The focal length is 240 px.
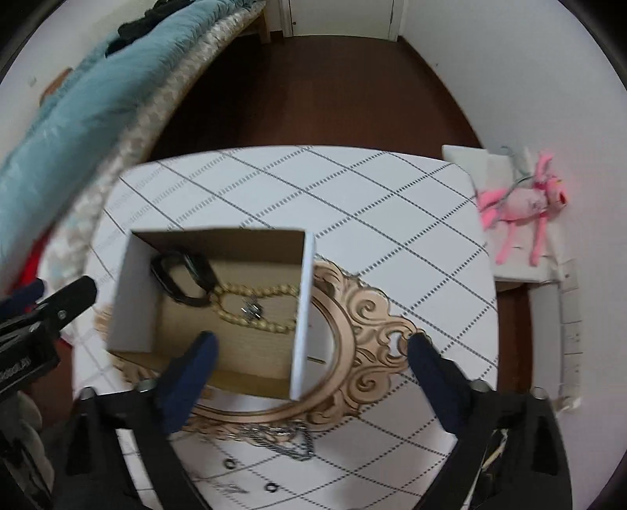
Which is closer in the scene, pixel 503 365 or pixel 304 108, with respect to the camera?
pixel 503 365

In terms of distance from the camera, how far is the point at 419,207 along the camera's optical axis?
0.255 m

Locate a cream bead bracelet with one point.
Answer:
(255,306)

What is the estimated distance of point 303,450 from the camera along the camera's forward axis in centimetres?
18.4

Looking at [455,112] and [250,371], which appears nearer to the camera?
[250,371]

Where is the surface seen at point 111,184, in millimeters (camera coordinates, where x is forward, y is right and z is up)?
(316, -375, 155)

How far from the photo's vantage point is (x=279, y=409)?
0.650 ft

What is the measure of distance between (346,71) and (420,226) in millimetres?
1340

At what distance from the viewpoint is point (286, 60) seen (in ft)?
3.660

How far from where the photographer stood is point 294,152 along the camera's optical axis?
0.285 meters

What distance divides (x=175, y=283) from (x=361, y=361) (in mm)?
205

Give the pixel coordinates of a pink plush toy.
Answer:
(521, 204)

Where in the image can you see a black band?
[182, 275]

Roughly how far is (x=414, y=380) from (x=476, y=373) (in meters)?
0.077

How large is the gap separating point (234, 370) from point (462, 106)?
1.323 m

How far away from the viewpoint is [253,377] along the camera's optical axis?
0.195 metres

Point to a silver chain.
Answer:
(282,438)

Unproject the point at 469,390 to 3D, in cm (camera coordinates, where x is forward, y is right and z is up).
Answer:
(6.3, 5.5, -4.3)

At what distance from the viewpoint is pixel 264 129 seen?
2.935 ft

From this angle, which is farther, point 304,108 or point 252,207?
point 304,108

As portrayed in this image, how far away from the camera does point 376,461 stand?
0.176 metres
